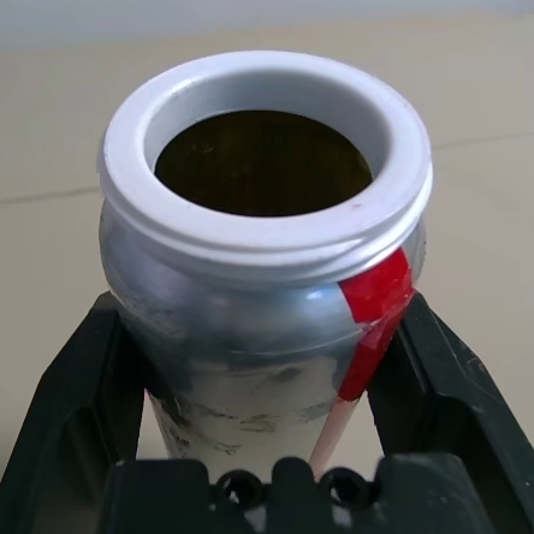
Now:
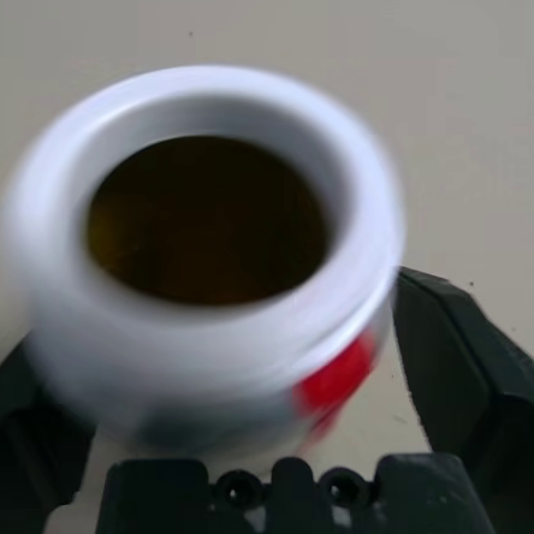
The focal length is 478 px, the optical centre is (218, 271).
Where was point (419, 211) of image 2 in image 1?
hidden
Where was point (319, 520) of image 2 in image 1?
on the gripper
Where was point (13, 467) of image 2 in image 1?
on the gripper
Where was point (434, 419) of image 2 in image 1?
on the gripper
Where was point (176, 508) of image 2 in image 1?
on the gripper
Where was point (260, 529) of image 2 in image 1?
on the gripper
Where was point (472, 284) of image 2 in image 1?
hidden
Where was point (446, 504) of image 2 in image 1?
on the gripper
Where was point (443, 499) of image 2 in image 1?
on the gripper
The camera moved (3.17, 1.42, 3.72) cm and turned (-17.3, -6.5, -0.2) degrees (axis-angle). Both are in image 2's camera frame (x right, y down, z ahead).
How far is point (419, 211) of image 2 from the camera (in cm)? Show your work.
In image 1: hidden, so can't triangulate
Estimated depth ≈ 20.2 cm
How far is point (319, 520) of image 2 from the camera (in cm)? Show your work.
In image 1: it moves with the camera, so can't triangulate
Estimated depth ≈ 5.8 cm
